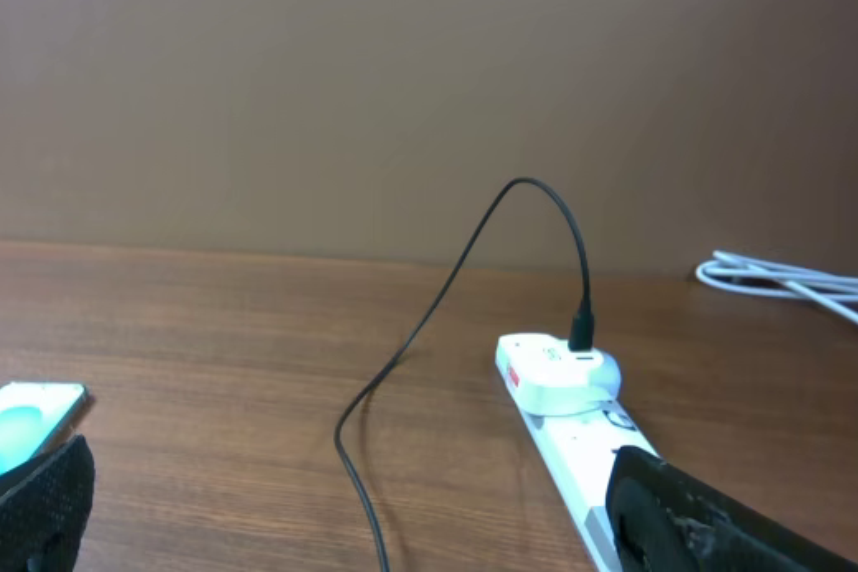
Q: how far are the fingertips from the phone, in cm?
36.4

